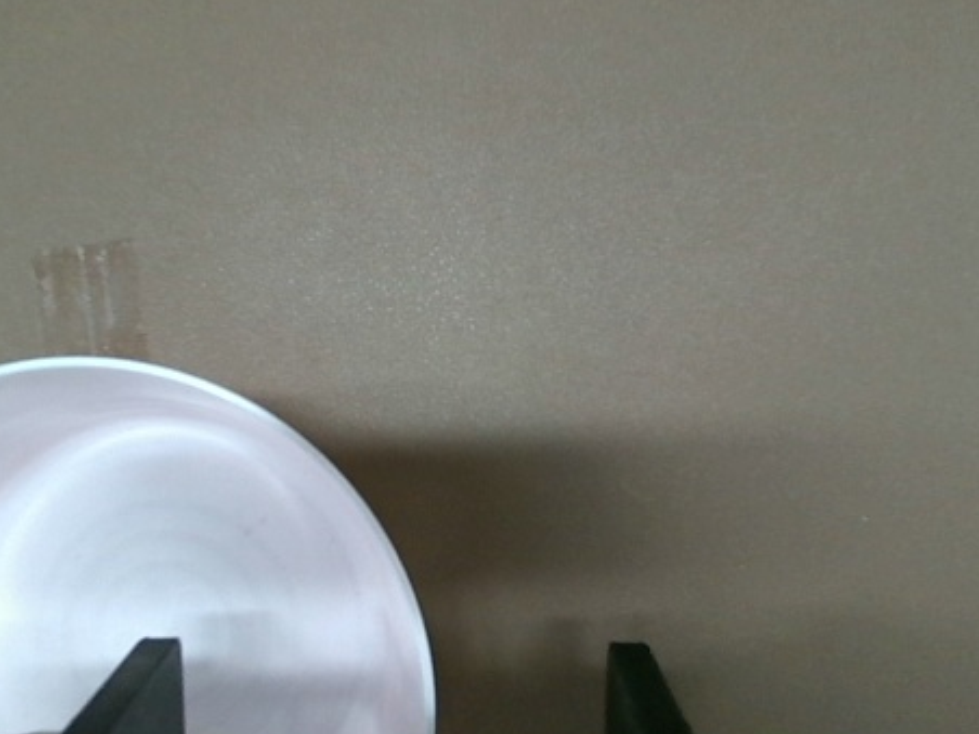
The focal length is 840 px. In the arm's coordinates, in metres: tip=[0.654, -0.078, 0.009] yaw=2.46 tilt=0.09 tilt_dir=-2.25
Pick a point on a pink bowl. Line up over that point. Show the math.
Pink bowl: at (31, 581)
Going straight down, the gripper lands at: (396, 668)
Error right in the picture ≈ -0.080 m
Error up in the picture ≈ 0.015 m
Picture right, in the arm's axes = (cos(yaw), sin(yaw)) = (cos(2.46), sin(2.46)) = (-0.777, 0.630)
Picture up, in the arm's axes = (-sin(yaw), cos(yaw)) = (-0.630, -0.777)
Move = error right × picture right + error up × picture up = -0.080 × (-0.777, 0.630) + 0.015 × (-0.630, -0.777) = (0.053, -0.062) m
Goal = tip + move = (0.654, -0.078) + (0.053, -0.062) = (0.707, -0.140) m
Length of the move = √(0.053² + (-0.062)²) = 0.082 m
Lined up before the move (within 0.02 m)? 0.082 ≥ 0.02, so no
